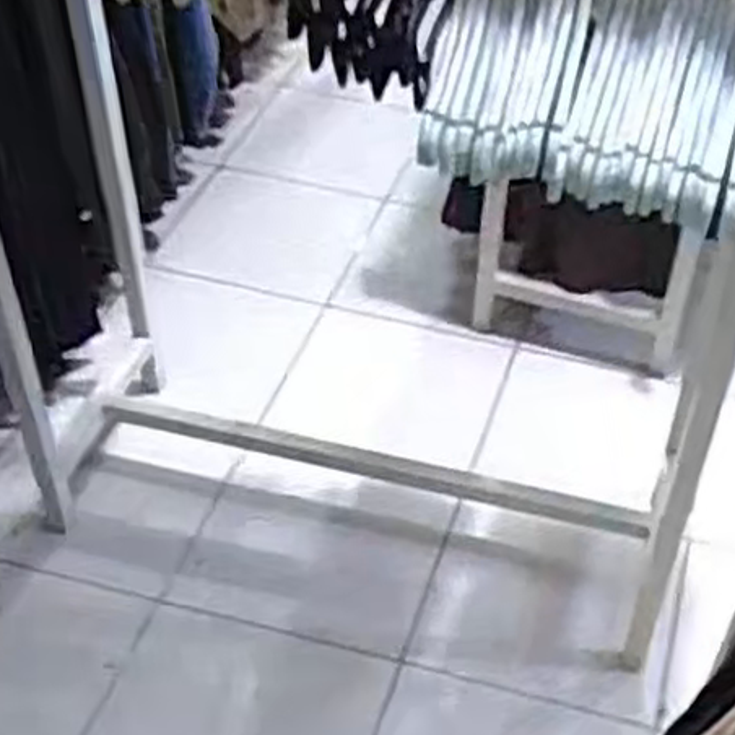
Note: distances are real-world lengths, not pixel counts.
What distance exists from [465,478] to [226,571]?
421mm

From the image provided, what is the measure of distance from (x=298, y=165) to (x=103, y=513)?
1.049 meters

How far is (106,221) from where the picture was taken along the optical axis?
205.2cm

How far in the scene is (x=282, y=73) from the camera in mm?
2639

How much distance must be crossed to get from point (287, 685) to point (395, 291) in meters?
1.057

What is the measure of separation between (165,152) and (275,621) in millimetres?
926

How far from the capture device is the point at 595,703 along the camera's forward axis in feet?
5.520

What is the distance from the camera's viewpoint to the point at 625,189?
1.242 m

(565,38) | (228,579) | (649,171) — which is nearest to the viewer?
(649,171)

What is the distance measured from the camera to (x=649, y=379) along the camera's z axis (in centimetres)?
226.9

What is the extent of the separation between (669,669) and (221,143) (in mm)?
1595

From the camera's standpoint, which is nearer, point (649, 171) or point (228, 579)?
point (649, 171)

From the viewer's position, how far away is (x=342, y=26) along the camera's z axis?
49.63 inches

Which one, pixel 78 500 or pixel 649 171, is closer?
pixel 649 171

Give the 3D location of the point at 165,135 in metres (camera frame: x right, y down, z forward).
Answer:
(-0.359, -0.408, 2.222)

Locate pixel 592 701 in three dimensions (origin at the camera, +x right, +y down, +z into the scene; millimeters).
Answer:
(337, 500, 1687)

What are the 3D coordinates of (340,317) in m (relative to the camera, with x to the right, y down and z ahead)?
(-0.050, -0.094, 2.400)

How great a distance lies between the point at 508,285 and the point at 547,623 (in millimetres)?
749

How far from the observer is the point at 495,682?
174.8 cm

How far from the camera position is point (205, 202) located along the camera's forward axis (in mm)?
2837

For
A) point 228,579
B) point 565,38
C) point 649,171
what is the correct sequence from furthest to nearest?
1. point 228,579
2. point 565,38
3. point 649,171

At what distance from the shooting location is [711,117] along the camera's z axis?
1323 millimetres
